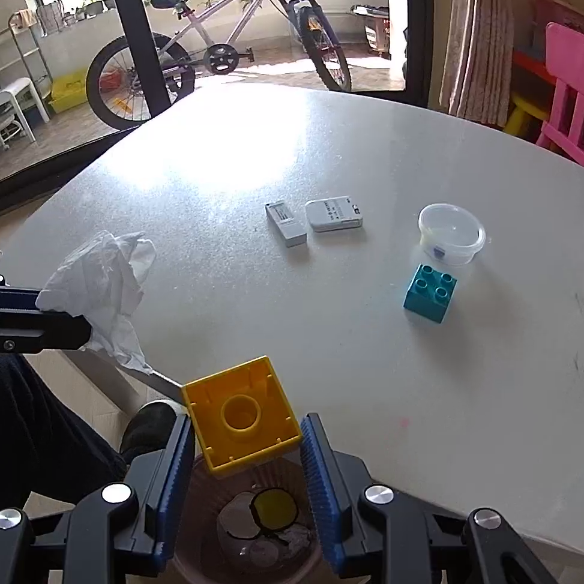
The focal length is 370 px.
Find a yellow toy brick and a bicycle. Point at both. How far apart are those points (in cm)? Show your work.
Yellow toy brick: at (242, 410), depth ≈ 12.0 cm
Bicycle: at (221, 59), depth ≈ 127.2 cm
Gap in the image plane ≈ 121.4 cm
Depth gap = 127.2 − 12.0 = 115.2 cm
Straight-line distance = √(gap in the image plane² + depth gap²) = √(121.4² + 115.2²) = 167.4 cm
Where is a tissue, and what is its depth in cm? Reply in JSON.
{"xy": [103, 287], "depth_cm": 14.2}
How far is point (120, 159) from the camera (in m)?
0.46
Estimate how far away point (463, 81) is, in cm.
92.9
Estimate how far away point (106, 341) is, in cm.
15.3
